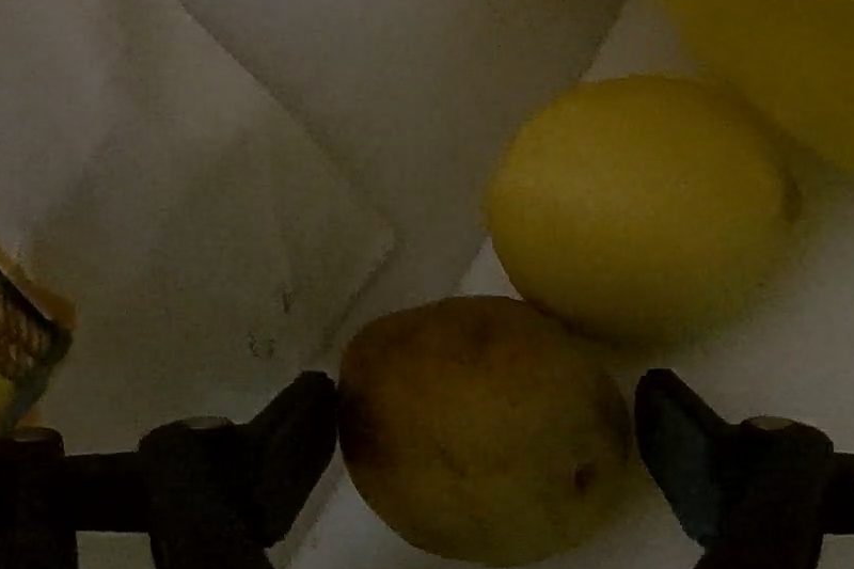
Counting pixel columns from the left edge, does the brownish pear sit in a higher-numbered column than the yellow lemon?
no

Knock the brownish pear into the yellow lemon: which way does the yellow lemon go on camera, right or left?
right

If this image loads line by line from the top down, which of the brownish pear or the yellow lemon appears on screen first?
the yellow lemon

